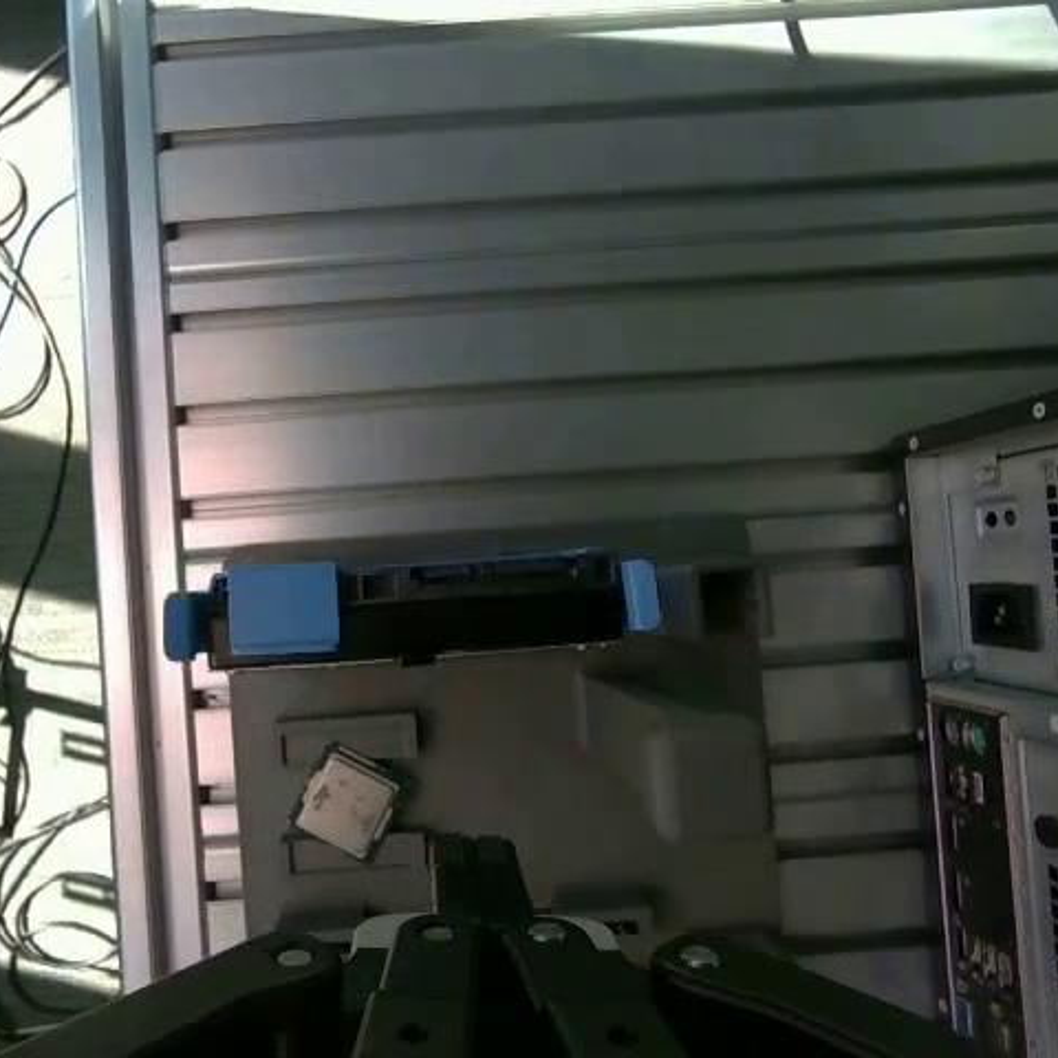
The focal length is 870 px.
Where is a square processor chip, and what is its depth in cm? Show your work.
Location: (347, 801)
Edges: (328, 845), (370, 759)
Size in the image = √((370 − 328)² + (845 − 759)²) = 96 px
True size ≈ 3.7 cm
Distance = focal length × true size ÷ size in the image = 870 × 3.7 ÷ 96 = 33.5 cm
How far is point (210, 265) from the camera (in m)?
0.371
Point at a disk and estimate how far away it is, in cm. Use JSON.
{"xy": [455, 602], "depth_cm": 21.0}
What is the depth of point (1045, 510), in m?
0.299
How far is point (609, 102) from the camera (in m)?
0.373
